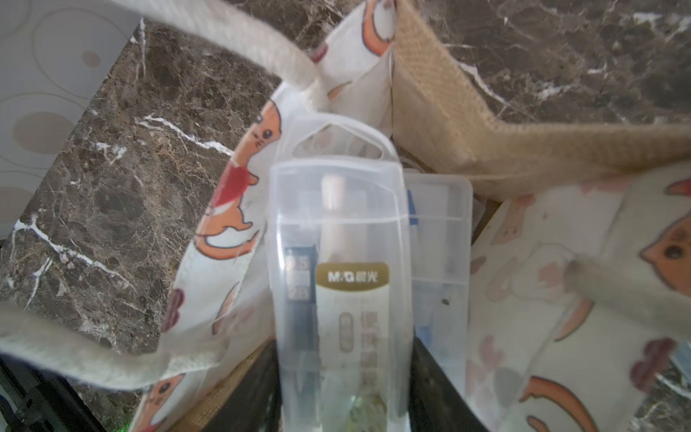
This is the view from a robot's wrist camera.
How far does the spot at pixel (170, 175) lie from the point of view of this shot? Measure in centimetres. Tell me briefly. 26.9 centimetres, roughly.
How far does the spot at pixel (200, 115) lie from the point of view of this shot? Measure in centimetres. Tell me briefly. 26.7 centimetres, roughly.
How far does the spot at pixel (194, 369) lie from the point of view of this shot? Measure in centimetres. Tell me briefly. 10.1 centimetres, roughly.
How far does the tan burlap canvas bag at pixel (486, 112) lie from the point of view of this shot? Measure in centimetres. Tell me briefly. 8.0 centimetres, roughly.
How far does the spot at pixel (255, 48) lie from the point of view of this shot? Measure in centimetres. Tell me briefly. 7.1 centimetres, roughly.
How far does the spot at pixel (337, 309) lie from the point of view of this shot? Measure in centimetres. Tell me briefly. 7.2 centimetres, roughly.
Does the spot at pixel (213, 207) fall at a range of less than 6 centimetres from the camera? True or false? False.
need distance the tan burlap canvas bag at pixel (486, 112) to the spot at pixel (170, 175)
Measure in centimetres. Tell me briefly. Roughly 30.6 centimetres in a straight line.
